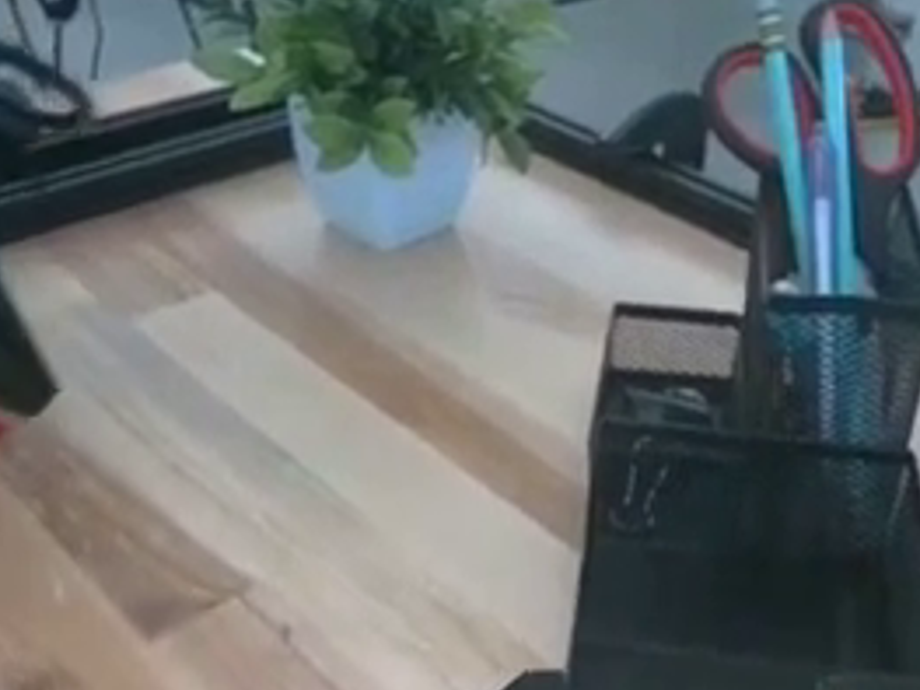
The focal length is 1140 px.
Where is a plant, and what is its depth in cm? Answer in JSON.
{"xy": [386, 36], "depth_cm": 49.2}
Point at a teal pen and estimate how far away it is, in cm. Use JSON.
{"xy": [799, 194], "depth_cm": 39.8}
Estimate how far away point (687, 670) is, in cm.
30.8
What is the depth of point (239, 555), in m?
0.39
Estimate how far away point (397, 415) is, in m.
0.46
